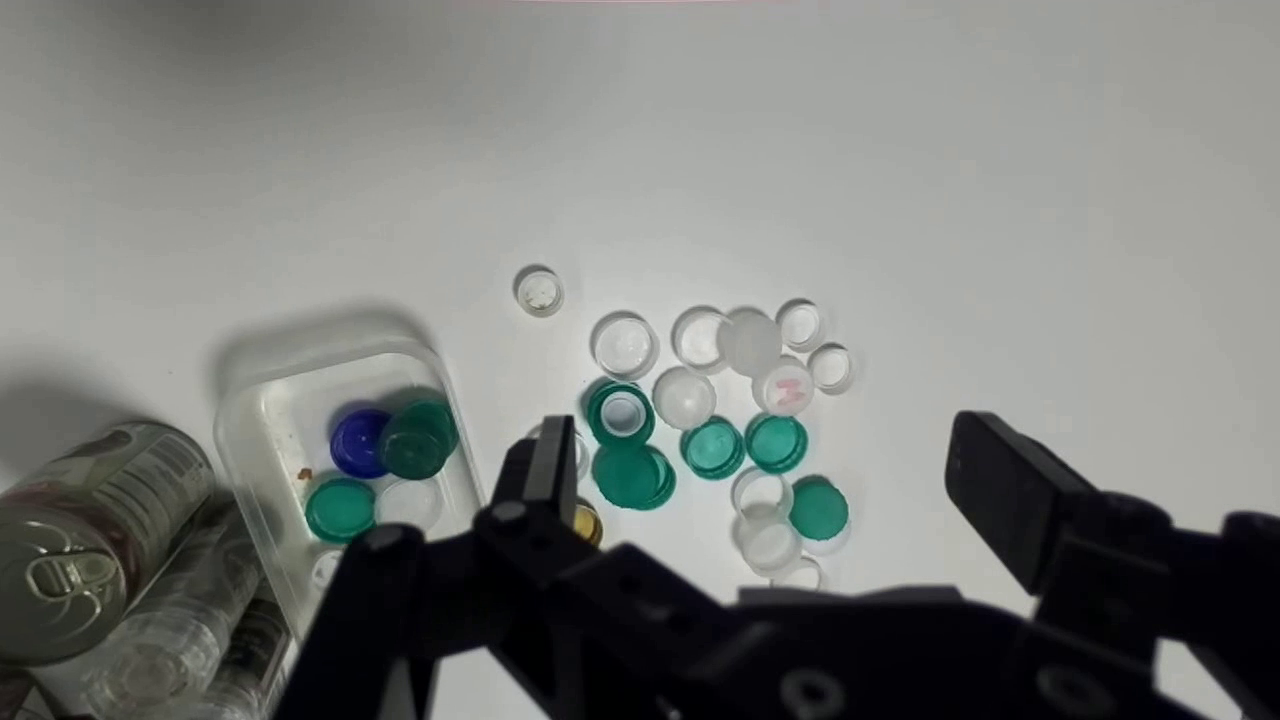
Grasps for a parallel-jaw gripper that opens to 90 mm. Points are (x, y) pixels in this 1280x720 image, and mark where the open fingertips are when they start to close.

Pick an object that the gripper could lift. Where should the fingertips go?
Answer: [[622, 510], [641, 376]]

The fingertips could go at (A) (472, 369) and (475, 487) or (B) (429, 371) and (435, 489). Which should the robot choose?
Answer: B

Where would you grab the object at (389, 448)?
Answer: [[365, 421], [475, 442]]

